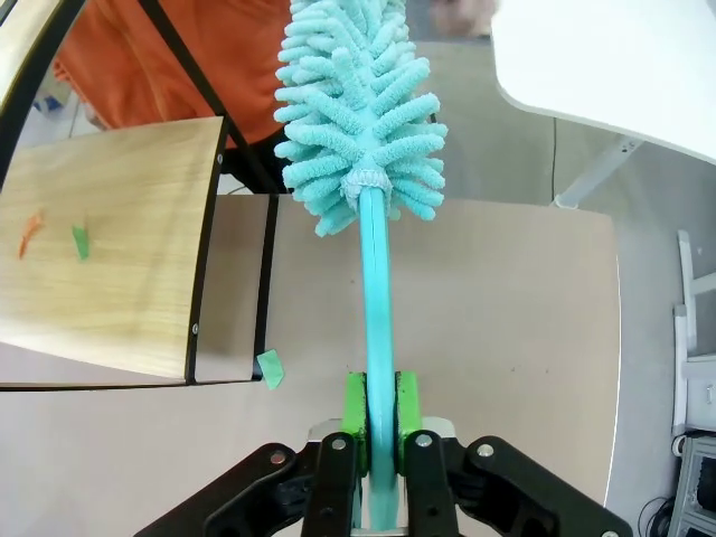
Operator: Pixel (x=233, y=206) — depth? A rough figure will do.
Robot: That's 48 cm.
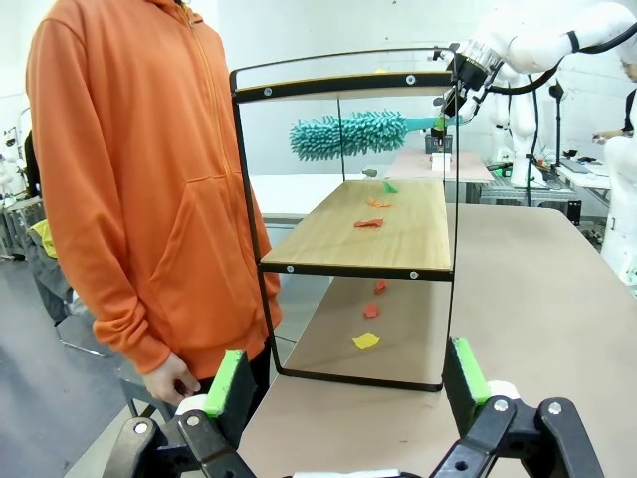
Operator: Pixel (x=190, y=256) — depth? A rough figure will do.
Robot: That's 50 cm.
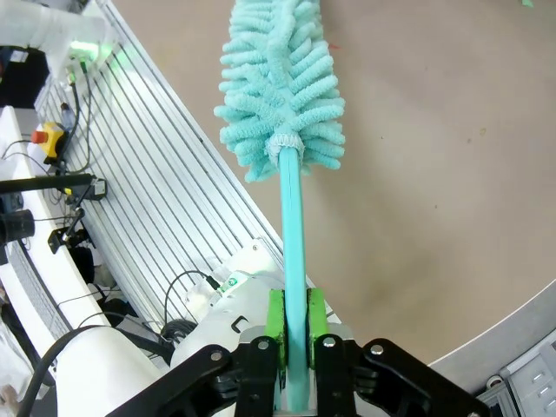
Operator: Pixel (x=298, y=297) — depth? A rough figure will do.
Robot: That's 13 cm.
